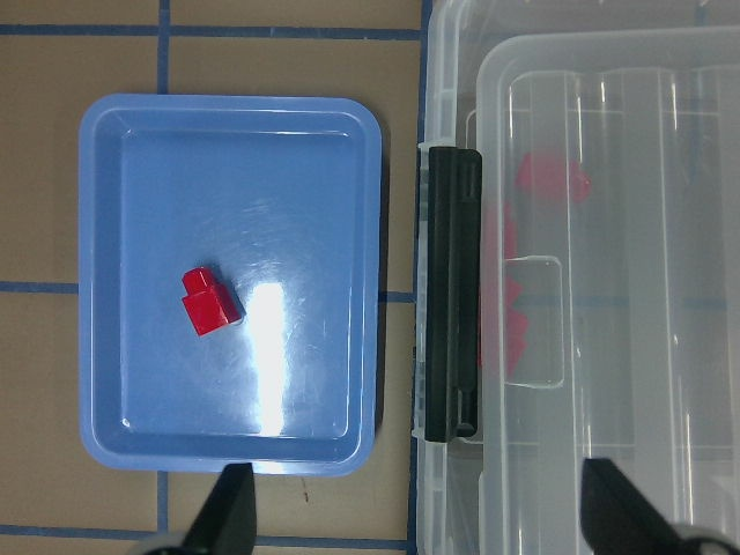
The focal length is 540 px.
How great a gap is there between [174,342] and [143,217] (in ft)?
0.394

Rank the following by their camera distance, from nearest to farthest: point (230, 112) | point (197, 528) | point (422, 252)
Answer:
point (197, 528), point (422, 252), point (230, 112)

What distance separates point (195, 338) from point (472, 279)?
30.1cm

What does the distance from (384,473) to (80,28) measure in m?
0.502

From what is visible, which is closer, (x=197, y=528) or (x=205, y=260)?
(x=197, y=528)

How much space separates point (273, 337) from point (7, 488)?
0.311m

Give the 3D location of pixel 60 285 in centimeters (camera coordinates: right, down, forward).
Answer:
(-30.2, 0.8, 51.1)

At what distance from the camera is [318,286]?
0.506 m

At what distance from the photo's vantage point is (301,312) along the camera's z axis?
508mm

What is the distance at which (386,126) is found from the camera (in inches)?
19.45

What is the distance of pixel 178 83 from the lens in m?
0.493

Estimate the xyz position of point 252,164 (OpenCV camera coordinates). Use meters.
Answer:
(-0.116, -0.103, 0.496)

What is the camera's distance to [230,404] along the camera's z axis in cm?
51.7

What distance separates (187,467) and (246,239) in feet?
0.707

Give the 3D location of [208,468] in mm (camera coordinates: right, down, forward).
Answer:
(-156, 176, 494)

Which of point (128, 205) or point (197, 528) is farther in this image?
point (128, 205)

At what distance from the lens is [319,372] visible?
0.513m

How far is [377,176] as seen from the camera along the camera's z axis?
18.80 inches

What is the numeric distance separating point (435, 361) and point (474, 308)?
0.040 metres

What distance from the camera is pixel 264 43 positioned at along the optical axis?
0.489m

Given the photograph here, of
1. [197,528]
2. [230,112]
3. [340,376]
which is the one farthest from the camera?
[340,376]

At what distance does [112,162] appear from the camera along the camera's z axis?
491 mm

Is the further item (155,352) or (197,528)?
(155,352)
